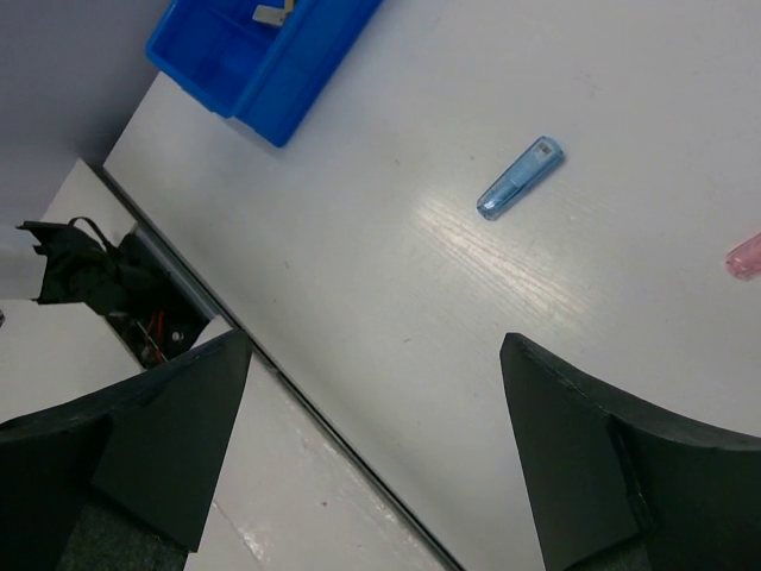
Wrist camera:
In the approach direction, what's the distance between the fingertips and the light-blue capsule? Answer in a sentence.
Ignoring sideways offset, the light-blue capsule is ahead of the fingertips along the gripper's axis by 24.1 centimetres.
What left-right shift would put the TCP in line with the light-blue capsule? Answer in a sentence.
Laterally, the light-blue capsule lies away from the gripper tips by 11.4 centimetres to the right.
